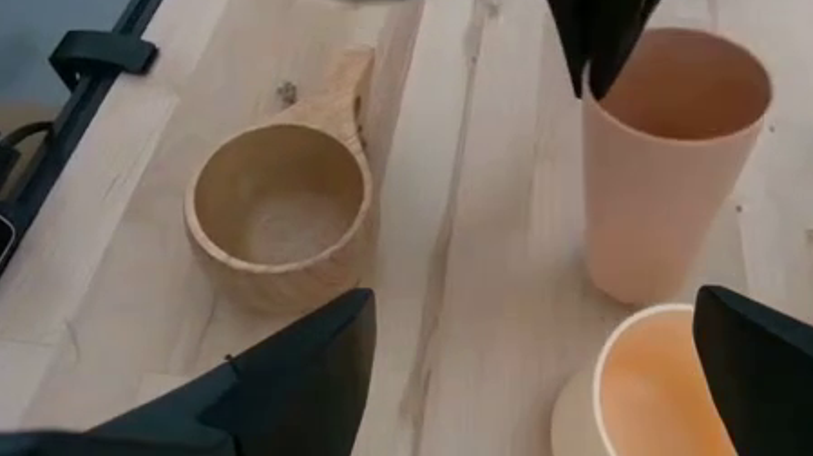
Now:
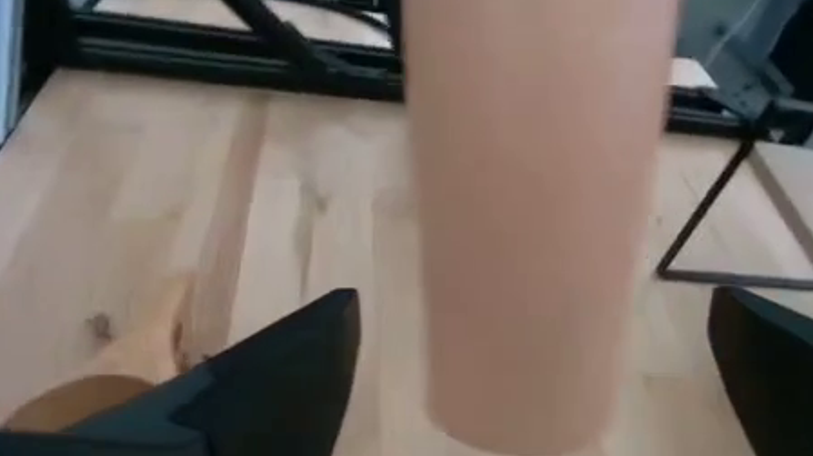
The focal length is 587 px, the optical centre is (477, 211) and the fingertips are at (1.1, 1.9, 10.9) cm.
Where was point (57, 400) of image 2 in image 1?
[256, 140]
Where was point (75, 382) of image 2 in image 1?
[271, 126]
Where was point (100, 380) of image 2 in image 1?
[291, 129]
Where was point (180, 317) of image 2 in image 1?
[359, 90]
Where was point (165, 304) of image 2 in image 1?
[348, 74]
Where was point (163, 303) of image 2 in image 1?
[346, 73]
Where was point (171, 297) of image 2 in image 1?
[353, 69]
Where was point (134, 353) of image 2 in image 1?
[320, 110]
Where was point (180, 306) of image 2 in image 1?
[361, 80]
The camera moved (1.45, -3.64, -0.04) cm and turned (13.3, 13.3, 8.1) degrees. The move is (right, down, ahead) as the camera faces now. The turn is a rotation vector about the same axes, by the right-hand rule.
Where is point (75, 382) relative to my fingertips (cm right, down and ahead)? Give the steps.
Same point in image 1: (271, 126)
Lens distortion: small
With the camera's turn undone = (271, 126) rotated by (-13.3, -13.3, -8.1) degrees = (100, 305)
Shift in y = 305 − 382 = -77 px
Pixels from centre = 305 − 211 = 94 px
Depth = (focal length × move down − pixels from centre × move ahead) / shift = (587 × (-3.64) − 94 × (-0.04)) / (-77) = (-2136.68 − (-3.76)) / (-77) = -2132.92 / (-77) = 27.7 cm
Right of the camera ≈ -19.2 cm
Down from the camera ≈ 8.2 cm
Offset = (right, down, depth) − fingertips = (-19.2, 8.2, 27.7) − (1.1, 1.9, 10.9) = (-20.3, 6.3, 16.8) cm
If I closed now, would that point be between the fingertips? no
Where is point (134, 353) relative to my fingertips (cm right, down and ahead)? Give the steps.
Same point in image 1: (320, 110)
Lens distortion: small
With the camera's turn undone = (320, 110) rotated by (-13.3, -13.3, -8.1) degrees = (159, 280)
Shift in y = 280 − 353 = -73 px
Pixels from centre = 280 − 211 = 69 px
Depth = (focal length × move down − pixels from centre × move ahead) / shift = (587 × (-3.64) − 69 × (-0.04)) / (-73) = (-2136.68 − (-2.76)) / (-73) = -2133.92 / (-73) = 29.2 cm
Right of the camera ≈ -17.2 cm
Down from the camera ≈ 7.2 cm
Offset = (right, down, depth) − fingertips = (-17.2, 7.2, 29.2) − (1.1, 1.9, 10.9) = (-18.3, 5.3, 18.3) cm
If I closed now, would that point be between the fingertips? no
